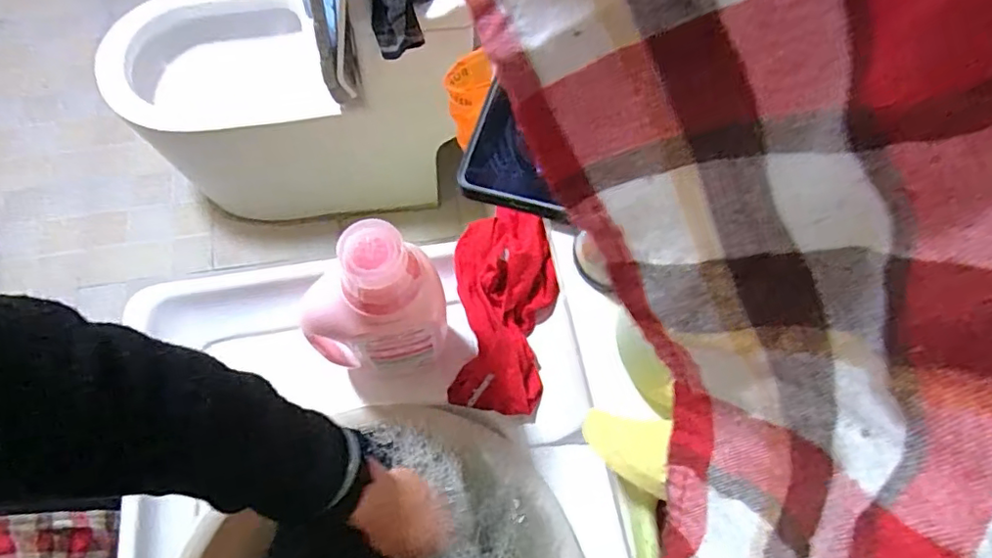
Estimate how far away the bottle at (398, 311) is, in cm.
49.2
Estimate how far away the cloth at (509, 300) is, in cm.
58.8
